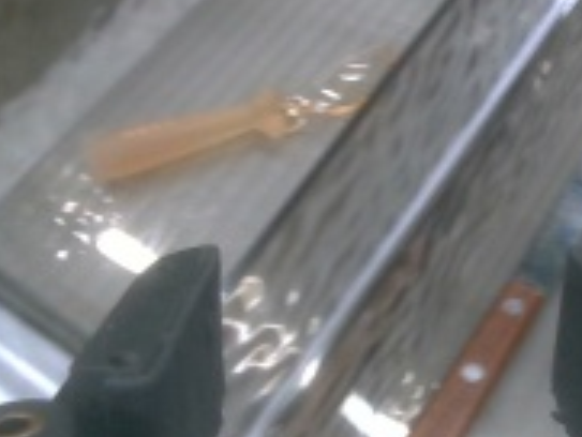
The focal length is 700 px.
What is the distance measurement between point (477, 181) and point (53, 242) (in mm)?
170

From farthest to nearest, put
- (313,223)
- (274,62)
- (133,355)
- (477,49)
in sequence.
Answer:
(274,62) > (477,49) > (313,223) > (133,355)

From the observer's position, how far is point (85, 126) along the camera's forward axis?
313 millimetres

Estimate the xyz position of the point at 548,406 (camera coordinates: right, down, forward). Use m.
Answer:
(0.081, 0.059, 0.213)

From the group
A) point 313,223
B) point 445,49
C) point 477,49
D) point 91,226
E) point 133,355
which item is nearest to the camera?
point 133,355

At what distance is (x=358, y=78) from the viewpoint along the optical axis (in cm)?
30.7

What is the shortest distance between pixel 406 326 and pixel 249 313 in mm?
47

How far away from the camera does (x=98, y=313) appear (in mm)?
260

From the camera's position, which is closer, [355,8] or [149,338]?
[149,338]

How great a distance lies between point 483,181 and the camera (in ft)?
0.674

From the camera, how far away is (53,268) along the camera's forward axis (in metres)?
0.274

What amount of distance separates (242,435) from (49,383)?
0.074 m

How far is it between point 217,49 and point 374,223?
5.27 inches

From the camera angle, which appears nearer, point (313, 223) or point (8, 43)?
point (313, 223)

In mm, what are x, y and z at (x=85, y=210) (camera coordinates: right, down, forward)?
(-83, -3, 287)

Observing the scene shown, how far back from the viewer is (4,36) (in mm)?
295

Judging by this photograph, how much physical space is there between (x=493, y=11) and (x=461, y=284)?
0.100 metres

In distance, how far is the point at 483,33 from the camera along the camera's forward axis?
255 mm

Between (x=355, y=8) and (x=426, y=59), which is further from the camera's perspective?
(x=355, y=8)

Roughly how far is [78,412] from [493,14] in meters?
0.229

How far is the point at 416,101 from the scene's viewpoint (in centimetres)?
22.6

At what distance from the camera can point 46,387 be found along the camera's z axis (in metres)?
0.247

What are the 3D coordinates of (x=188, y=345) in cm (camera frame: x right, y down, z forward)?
(-1.2, 1.5, 8.1)
